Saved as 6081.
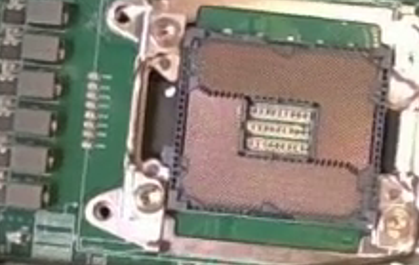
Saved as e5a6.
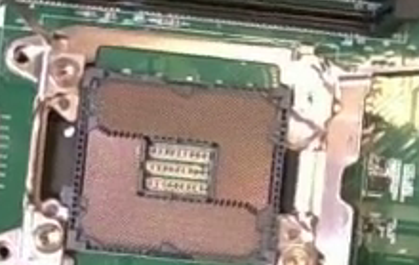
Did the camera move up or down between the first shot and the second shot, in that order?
up
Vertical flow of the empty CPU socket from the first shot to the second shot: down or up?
down
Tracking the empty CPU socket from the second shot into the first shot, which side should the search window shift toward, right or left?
right
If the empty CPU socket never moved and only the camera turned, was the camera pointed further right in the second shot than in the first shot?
yes
